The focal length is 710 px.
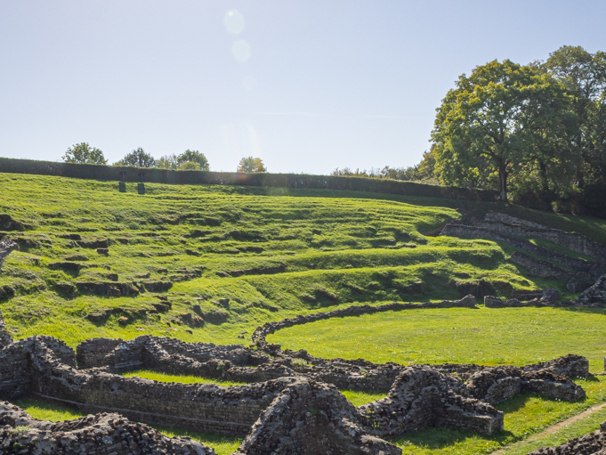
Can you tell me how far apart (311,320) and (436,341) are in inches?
471

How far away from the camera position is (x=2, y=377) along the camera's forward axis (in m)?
27.6

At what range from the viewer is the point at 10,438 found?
48.4 ft

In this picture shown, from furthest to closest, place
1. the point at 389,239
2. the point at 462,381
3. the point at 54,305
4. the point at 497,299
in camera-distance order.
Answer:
the point at 389,239, the point at 497,299, the point at 54,305, the point at 462,381

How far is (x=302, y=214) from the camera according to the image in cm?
7920

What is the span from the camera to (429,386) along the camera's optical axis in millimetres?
23198

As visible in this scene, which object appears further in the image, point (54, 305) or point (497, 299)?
point (497, 299)

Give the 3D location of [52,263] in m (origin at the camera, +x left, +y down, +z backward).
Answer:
(17.68, 2.77, -50.20)

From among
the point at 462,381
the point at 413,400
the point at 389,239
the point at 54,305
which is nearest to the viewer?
the point at 413,400

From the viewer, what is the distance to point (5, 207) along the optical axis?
61.3 metres

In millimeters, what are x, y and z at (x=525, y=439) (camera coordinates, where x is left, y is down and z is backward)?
(-6919, 6651, -21359)

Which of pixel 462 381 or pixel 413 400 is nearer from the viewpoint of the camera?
pixel 413 400

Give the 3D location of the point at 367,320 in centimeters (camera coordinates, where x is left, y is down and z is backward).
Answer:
(-455, 679, -4948)

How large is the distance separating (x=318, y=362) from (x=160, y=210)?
43.9m

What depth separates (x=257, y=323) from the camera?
47.2 metres

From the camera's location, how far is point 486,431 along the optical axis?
21.8m

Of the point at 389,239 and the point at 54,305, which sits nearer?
the point at 54,305

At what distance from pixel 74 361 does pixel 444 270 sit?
4048cm

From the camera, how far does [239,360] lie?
31.1 m

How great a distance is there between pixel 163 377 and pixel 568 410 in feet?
52.7

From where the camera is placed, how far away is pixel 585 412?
24159 millimetres

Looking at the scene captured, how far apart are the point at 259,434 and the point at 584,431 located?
10807mm

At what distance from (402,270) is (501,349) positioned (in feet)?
84.8
